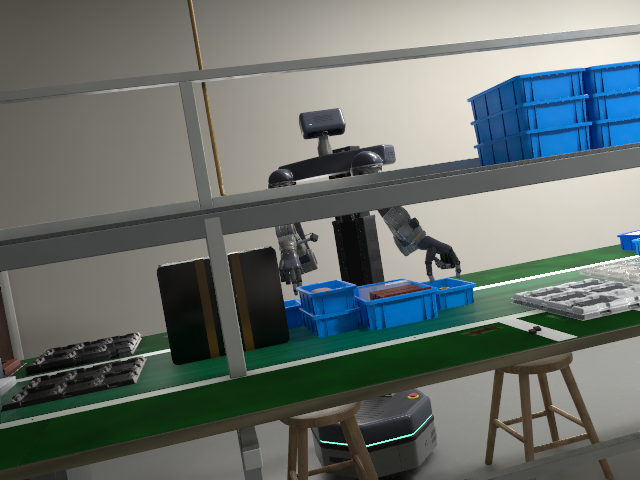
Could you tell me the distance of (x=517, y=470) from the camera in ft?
5.658

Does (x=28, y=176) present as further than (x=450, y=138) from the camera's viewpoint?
No

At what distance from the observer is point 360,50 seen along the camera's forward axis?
13.136 feet

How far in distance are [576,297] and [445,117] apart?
286.8cm

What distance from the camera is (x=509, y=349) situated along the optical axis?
1200mm

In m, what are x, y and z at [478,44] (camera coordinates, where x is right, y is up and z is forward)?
(0.533, 0.658, 1.904)

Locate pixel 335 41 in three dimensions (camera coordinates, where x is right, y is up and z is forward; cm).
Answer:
(10.9, 139.1, 396.5)

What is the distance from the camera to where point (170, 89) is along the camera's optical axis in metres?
3.745

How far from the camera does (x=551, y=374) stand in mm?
3122

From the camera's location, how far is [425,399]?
7.792ft

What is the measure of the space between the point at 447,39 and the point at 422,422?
291.2 cm

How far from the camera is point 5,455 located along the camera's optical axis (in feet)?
3.427

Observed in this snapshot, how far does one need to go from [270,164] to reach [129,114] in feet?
3.190

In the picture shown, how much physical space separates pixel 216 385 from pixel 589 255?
1.667 m

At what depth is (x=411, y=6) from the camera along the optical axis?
13.364 ft

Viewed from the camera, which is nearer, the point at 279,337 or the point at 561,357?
the point at 279,337

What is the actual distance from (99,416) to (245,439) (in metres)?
0.326

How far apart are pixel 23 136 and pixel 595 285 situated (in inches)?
133.73

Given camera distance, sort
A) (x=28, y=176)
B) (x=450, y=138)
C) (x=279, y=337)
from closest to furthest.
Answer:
(x=279, y=337), (x=28, y=176), (x=450, y=138)

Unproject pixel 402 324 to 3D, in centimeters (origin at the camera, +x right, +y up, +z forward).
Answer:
(23.1, -23.6, 158.3)

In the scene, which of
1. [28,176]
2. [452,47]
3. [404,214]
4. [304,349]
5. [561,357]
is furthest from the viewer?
[28,176]

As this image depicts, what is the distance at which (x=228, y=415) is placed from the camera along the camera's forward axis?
3.506ft

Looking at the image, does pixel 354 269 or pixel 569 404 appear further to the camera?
pixel 569 404
